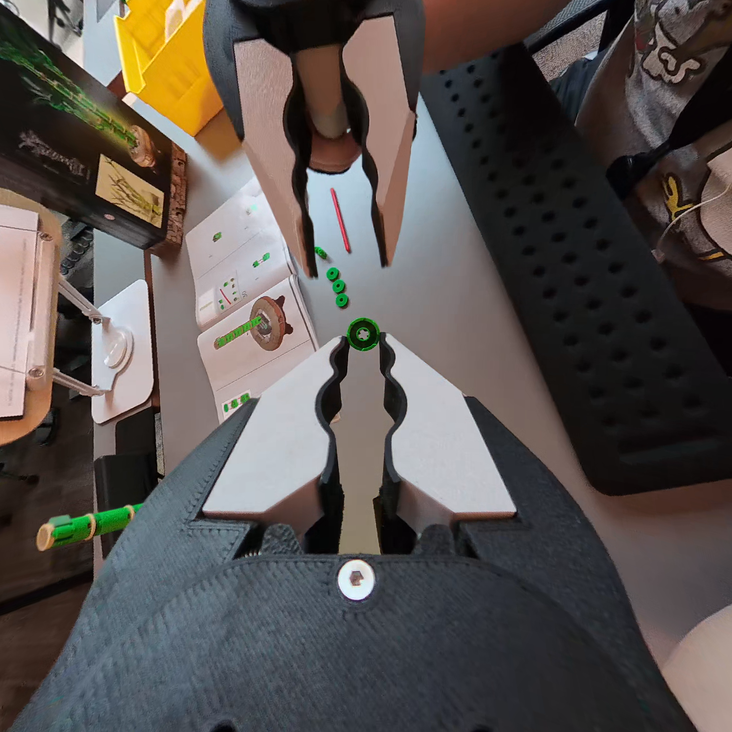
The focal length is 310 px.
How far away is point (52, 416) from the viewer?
6.424ft

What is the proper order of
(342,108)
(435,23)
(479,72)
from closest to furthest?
(342,108) < (435,23) < (479,72)

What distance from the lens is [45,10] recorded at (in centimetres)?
311.5

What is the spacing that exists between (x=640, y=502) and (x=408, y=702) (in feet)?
0.900

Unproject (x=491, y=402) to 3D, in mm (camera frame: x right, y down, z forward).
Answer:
(113, 33, 277)

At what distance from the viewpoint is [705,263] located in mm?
239

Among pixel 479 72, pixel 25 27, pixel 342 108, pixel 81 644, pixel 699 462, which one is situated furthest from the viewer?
pixel 25 27

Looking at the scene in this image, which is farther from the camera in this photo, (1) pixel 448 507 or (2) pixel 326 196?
(2) pixel 326 196

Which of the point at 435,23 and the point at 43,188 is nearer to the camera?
the point at 435,23

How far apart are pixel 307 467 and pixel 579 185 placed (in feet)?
1.042

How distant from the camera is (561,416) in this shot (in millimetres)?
246

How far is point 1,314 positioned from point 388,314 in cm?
45.1

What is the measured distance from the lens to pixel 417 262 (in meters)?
0.329

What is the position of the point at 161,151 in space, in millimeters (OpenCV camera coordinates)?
(-335, -352, 504)

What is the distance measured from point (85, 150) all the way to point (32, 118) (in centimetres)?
4.9

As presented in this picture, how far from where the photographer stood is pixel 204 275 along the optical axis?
474 millimetres

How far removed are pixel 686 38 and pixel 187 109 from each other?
62.5 centimetres

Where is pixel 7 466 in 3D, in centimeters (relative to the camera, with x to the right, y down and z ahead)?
(-251.5, 70.6, 215.7)

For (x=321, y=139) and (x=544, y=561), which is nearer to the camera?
(x=544, y=561)

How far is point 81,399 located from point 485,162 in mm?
2522

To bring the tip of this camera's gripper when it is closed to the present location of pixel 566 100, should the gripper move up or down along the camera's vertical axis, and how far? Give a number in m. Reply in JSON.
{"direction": "up", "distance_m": 0.312}

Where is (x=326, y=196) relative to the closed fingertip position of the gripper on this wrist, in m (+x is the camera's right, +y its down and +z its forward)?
(-0.051, -0.205, 0.245)

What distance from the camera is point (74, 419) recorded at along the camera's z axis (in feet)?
6.254

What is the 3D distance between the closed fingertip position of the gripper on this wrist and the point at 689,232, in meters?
0.273

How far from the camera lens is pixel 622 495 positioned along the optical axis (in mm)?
219

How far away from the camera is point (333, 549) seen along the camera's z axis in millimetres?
315

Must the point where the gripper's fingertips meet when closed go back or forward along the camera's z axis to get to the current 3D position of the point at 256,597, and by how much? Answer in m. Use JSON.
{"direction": "back", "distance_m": 0.105}
